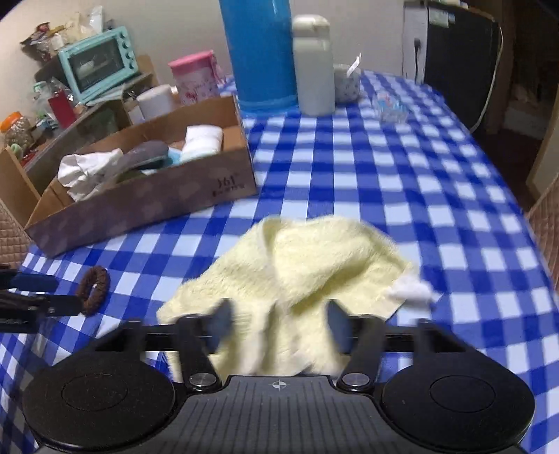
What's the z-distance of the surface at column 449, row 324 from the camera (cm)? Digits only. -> 17.3
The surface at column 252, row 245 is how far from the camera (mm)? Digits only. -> 158
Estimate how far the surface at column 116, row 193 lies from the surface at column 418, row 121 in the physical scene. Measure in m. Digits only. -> 0.490
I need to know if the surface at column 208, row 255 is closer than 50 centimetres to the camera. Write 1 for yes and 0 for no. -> 1
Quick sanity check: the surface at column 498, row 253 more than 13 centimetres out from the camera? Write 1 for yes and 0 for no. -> 1
